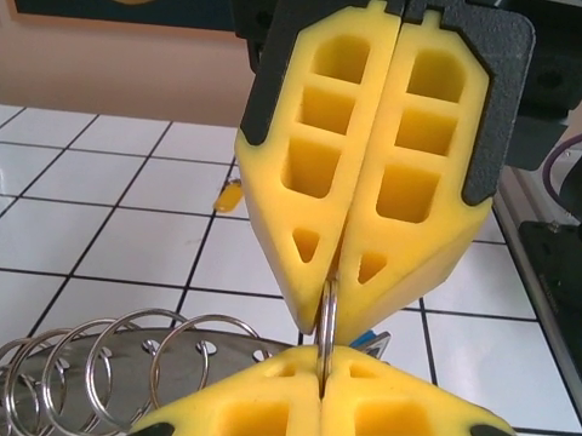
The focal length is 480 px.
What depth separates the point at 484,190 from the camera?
0.087 meters

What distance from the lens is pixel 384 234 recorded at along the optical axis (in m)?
0.089

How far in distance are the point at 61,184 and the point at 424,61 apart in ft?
1.656

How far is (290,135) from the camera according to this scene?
0.307ft

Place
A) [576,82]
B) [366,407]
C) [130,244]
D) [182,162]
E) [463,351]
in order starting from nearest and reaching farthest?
[366,407]
[576,82]
[463,351]
[130,244]
[182,162]

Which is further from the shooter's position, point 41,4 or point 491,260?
point 41,4

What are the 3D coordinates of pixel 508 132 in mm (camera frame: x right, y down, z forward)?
(41, -16, 89)

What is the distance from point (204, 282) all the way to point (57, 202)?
0.193 m

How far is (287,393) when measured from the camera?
2.92 inches

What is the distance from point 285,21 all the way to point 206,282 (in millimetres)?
341

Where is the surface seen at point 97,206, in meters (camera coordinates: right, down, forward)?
(-0.195, -0.012, 0.493)

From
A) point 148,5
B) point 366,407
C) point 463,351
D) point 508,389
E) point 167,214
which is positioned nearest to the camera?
point 366,407

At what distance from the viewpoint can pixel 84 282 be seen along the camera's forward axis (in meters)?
0.411

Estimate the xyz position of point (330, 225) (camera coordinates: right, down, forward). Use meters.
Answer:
(0.007, 0.001, 0.090)

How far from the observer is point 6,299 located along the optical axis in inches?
15.46

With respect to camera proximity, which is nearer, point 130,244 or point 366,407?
point 366,407

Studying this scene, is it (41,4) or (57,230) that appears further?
(41,4)

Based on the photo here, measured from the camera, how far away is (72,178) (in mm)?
530

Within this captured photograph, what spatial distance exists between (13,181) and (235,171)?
0.235m

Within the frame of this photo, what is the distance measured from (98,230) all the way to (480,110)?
43.5 cm

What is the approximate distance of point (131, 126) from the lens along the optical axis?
2.066ft

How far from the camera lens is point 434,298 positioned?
16.31 inches
